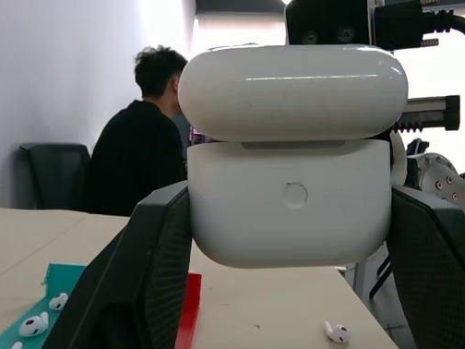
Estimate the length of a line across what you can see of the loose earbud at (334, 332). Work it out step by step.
Actual size: about 2.4 cm
Endpoints: (324, 330), (349, 336)
Size in the image = sqrt((349 - 324)^2 + (336 - 330)^2) = 26 px
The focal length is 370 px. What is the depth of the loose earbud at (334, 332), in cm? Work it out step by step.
Depth = focal length * actual size / size in the image = 370 * 2.4 / 26 = 34.2 cm
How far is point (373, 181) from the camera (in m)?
0.088
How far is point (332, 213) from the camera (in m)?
0.088
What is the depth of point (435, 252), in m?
0.070
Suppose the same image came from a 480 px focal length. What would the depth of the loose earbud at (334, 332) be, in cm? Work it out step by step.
Depth = focal length * actual size / size in the image = 480 * 2.4 / 26 = 44.3 cm
